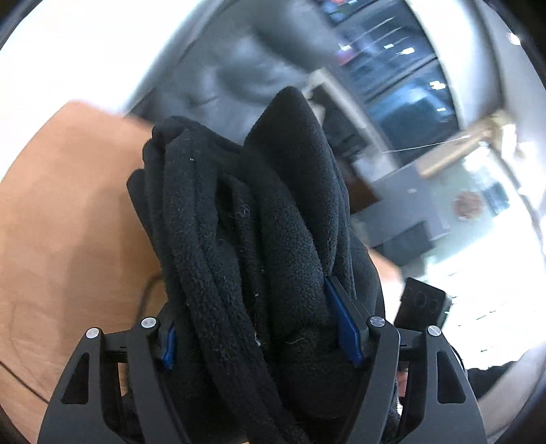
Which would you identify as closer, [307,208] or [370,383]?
[370,383]

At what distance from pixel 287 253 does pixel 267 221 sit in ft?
0.054

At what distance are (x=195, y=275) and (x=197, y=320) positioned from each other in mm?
16

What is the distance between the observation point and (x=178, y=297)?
7.1 cm

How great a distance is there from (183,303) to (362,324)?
67 mm

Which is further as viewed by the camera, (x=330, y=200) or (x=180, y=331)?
(x=330, y=200)

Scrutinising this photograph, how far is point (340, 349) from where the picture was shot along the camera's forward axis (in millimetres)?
70

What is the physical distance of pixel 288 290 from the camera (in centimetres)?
7.8

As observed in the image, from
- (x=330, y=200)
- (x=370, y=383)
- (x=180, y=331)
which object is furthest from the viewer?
(x=330, y=200)

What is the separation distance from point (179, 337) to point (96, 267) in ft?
0.508

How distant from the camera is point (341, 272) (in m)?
0.096

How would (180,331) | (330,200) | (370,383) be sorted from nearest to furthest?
1. (370,383)
2. (180,331)
3. (330,200)

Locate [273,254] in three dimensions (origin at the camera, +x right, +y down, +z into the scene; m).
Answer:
(0.003, 0.011, 0.084)

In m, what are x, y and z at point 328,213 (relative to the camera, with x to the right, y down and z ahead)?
(0.029, -0.006, 0.092)

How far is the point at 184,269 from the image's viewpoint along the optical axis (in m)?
0.071

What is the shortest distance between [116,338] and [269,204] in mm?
87

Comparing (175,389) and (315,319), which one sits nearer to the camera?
(175,389)

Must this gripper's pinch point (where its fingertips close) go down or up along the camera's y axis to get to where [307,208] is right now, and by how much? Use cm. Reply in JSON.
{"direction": "up", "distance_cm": 4.3}

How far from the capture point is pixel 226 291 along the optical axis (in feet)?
0.234

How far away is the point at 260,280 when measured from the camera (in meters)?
0.081

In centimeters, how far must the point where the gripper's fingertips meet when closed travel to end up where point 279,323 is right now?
5.5

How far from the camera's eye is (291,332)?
7.4 centimetres

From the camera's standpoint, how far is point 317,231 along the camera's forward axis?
92mm

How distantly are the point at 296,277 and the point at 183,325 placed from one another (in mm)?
47

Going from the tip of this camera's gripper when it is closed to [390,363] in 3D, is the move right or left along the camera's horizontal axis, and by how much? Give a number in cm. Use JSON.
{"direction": "right", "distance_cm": 4.0}

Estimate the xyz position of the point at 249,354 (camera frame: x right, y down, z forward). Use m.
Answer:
(-0.006, 0.043, 0.062)

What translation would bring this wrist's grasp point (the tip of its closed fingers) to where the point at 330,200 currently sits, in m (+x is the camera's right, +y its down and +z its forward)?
(0.030, -0.046, -0.038)
